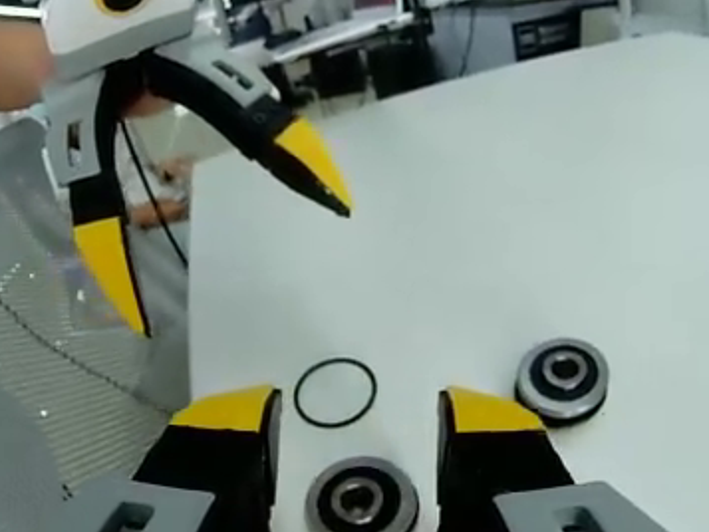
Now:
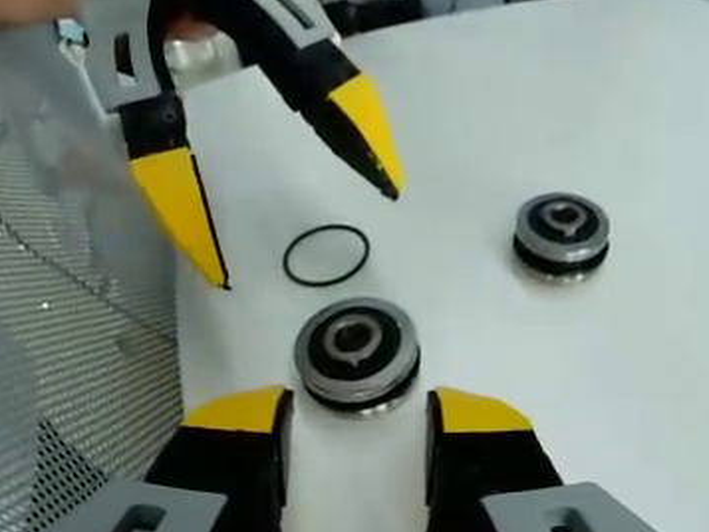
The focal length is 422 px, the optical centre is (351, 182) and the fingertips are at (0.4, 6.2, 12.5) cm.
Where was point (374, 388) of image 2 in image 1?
out of view
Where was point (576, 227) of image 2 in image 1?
[577, 382]
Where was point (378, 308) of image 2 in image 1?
[380, 469]
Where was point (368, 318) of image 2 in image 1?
[371, 481]
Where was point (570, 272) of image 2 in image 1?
[567, 424]
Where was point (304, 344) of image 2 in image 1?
[314, 500]
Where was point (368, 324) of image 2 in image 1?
[371, 487]
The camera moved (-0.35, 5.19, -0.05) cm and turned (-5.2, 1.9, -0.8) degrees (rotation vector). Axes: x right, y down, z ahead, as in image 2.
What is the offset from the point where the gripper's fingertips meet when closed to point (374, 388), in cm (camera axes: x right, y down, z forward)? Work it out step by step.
Match in image 1: out of view, so can't triangulate
Depth by eye ~ 11.5 cm
Right of the camera ~ 0.7 cm
Down from the camera ~ 6.1 cm
From the fingertips = (right, down, depth) - fingertips = (0.7, 6.1, 11.5) - (0.4, 6.2, 12.5) = (0.3, -0.1, -1.0) cm
Is that point where the fingertips would close? yes
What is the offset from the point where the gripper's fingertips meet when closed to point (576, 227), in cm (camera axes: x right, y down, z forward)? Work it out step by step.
Match in image 1: (577, 382)
Lens distortion: too large to triangulate
Depth by eye ~ 15.1 cm
Right of the camera ~ 9.0 cm
Down from the camera ~ 1.8 cm
From the fingertips = (right, down, depth) - fingertips = (9.0, 1.8, 15.1) - (0.4, 6.2, 12.5) = (8.6, -4.4, 2.6) cm
Is that point where the fingertips would close? no
